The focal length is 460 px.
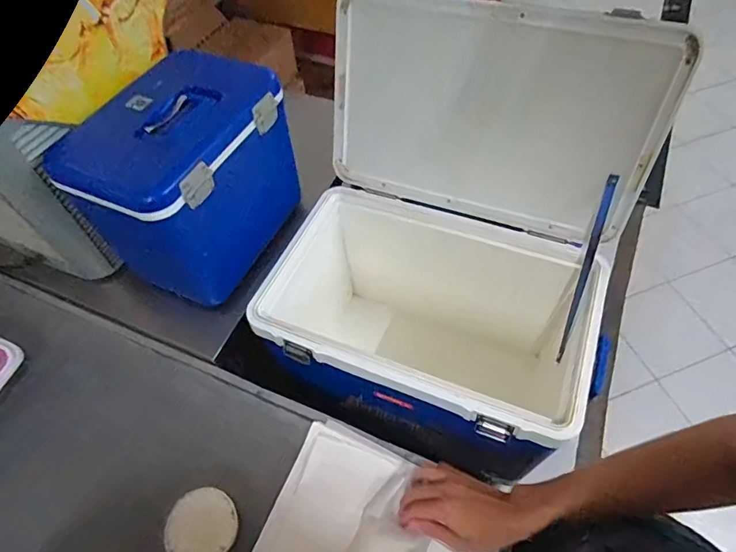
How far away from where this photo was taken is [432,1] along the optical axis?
25.20 inches

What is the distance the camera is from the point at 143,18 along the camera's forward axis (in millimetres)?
728

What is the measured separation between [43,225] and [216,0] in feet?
4.682

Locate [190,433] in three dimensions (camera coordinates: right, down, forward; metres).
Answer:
(-0.272, 0.241, 0.707)

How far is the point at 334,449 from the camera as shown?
67.9cm

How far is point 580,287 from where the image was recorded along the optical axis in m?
0.719

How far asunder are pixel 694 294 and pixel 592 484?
1.473 meters

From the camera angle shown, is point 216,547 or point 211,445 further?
point 211,445

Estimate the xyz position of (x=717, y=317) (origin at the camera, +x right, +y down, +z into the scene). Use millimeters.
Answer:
(1204, 144, 1591)

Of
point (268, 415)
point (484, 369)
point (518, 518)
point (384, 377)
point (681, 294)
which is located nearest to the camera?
point (518, 518)

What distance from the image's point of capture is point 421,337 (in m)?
1.055

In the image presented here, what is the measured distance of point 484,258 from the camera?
0.808 metres

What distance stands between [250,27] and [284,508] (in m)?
1.813

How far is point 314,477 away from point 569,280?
0.505 meters

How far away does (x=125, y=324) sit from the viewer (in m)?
0.806

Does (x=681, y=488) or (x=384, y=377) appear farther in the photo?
(x=384, y=377)

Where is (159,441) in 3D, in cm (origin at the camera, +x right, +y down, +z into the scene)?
(-31.7, 25.2, 70.4)

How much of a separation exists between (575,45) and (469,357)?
643 mm

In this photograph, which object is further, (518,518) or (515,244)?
(515,244)

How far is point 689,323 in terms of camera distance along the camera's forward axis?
158.6cm

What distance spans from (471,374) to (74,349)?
782mm

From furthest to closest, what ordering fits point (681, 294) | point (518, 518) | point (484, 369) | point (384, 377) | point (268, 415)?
1. point (681, 294)
2. point (484, 369)
3. point (268, 415)
4. point (384, 377)
5. point (518, 518)

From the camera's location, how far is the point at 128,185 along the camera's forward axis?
60.9 centimetres
